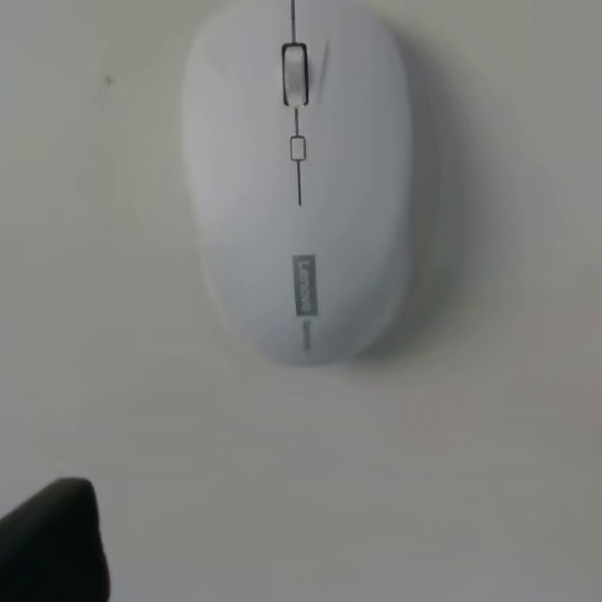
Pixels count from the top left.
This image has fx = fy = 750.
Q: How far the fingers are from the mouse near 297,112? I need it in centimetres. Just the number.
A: 11.7
